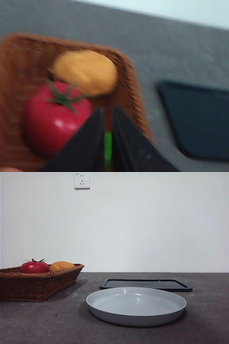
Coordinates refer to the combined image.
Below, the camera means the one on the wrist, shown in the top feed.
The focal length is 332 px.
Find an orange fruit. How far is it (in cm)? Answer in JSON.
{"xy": [84, 70], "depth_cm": 45.6}
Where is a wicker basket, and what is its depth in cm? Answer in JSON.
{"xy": [4, 104], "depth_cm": 41.0}
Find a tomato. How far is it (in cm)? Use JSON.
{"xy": [55, 116], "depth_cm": 36.1}
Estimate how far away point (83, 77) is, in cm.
45.4
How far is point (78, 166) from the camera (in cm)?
8.3
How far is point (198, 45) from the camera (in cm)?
77.0
